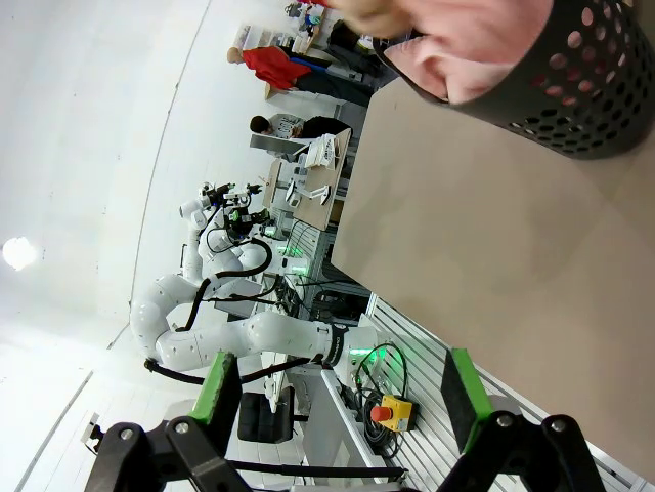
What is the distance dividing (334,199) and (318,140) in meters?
0.71

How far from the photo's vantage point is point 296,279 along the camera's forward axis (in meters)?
2.31

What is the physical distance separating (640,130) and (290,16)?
4.68 meters

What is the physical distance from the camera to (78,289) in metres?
3.79

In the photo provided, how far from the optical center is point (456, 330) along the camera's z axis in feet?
1.78

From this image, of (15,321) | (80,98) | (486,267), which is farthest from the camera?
(80,98)

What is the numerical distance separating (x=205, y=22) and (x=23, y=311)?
160.04 inches

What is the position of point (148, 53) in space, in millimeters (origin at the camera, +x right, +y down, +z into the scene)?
(-2135, -2341, 3584)

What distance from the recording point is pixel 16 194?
3.32 metres

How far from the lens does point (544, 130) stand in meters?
0.29

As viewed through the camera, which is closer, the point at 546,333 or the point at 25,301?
the point at 546,333

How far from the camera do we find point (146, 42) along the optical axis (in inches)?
139.31

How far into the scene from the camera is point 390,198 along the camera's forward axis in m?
0.89

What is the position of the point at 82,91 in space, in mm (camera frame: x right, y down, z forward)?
(-2920, -1892, 3402)

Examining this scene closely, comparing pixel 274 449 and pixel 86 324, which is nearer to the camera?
pixel 274 449

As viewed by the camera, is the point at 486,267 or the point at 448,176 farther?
the point at 448,176

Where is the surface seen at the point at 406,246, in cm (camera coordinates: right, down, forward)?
(16.1, -1.2, 76.2)

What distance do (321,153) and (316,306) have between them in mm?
999

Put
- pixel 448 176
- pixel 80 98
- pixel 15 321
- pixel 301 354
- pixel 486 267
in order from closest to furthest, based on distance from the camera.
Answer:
pixel 486 267
pixel 448 176
pixel 301 354
pixel 15 321
pixel 80 98

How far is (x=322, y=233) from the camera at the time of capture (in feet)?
7.04

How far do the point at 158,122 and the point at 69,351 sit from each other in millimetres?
2682

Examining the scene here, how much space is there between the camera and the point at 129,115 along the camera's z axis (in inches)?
144.74

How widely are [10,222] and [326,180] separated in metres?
4.06
